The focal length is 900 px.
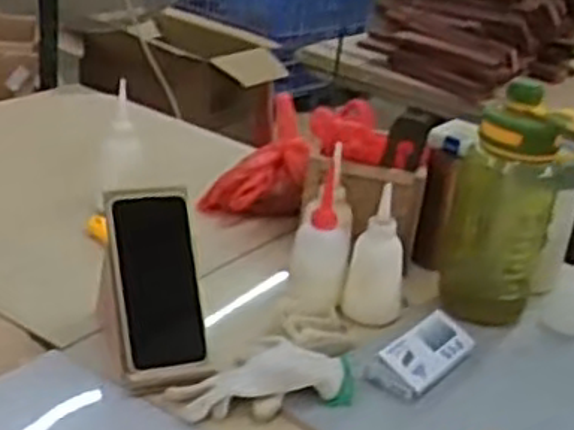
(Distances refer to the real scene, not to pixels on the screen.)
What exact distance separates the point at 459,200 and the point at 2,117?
746mm

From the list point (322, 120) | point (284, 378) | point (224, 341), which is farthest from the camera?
point (322, 120)

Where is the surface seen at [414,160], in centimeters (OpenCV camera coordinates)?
(15.2, -6.4, 108.3)

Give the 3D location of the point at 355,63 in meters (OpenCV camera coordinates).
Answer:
(0.174, -0.387, 2.348)

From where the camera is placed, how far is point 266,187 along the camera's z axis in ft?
4.011

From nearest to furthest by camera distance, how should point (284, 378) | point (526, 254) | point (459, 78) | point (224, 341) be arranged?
1. point (284, 378)
2. point (224, 341)
3. point (526, 254)
4. point (459, 78)

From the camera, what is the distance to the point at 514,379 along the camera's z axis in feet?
3.192

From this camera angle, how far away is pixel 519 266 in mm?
1020

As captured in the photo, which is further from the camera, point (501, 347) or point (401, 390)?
point (501, 347)

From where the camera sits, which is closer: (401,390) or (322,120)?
(401,390)

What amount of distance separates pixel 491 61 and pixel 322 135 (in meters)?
1.057

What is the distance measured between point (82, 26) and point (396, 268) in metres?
1.727

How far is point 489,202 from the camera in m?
1.052

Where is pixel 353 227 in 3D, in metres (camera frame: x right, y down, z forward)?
(0.082, 0.016, 1.113)

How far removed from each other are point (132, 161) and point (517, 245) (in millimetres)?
522

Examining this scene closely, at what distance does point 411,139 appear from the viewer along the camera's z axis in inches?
42.31

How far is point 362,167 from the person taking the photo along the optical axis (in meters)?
1.108

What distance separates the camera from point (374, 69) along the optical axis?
2.332m

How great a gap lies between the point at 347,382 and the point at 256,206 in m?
0.398

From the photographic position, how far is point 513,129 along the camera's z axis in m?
0.967

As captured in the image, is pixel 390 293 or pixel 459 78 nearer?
pixel 390 293

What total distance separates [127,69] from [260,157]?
1318mm

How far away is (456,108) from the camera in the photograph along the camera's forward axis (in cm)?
224.3
